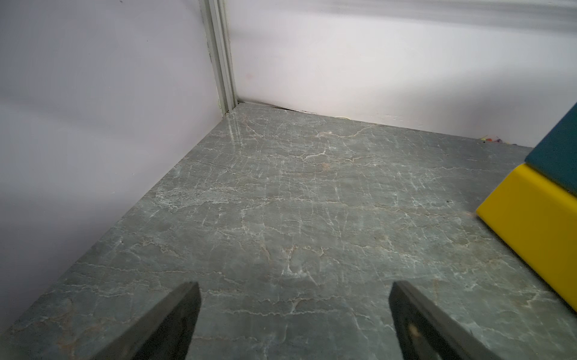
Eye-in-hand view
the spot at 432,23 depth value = 32 centimeters.
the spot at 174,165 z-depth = 31 centimeters.
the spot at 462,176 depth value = 31 centimeters.
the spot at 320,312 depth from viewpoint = 18 centimeters.
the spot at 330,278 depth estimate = 20 centimeters.
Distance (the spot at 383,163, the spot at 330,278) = 20 centimeters.
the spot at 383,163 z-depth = 32 centimeters.
